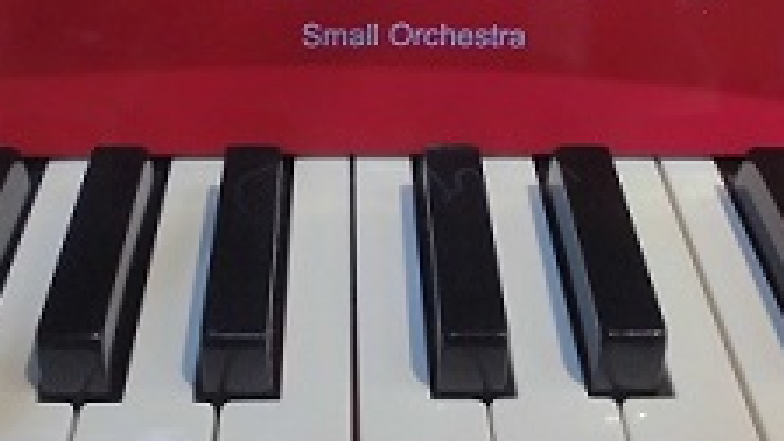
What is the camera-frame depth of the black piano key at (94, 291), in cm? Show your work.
Edge pixels: (115, 148), (70, 402)
Actual size across the line of sight ≈ 5.1 cm
Size in pixels = √((115 - 70)² + (402 - 148)²) = 258 px
Focal length ≈ 1010 px
Distance from the camera = focal length × actual size / size in pixels = 1010 × 5.1 / 258 = 20.0 cm
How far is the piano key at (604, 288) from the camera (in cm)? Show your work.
Edge pixels: (578, 148), (635, 397)
Actual size across the line of sight ≈ 5.2 cm
Size in pixels = √((635 - 578)² + (397 - 148)²) = 255 px
Distance from the camera = focal length × actual size / size in pixels = 1010 × 5.2 / 255 = 20.6 cm
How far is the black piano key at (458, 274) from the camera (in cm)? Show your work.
Edge pixels: (450, 148), (472, 398)
Actual size across the line of sight ≈ 5.1 cm
Size in pixels = √((472 - 450)² + (398 - 148)²) = 251 px
Distance from the camera = focal length × actual size / size in pixels = 1010 × 5.1 / 251 = 20.5 cm
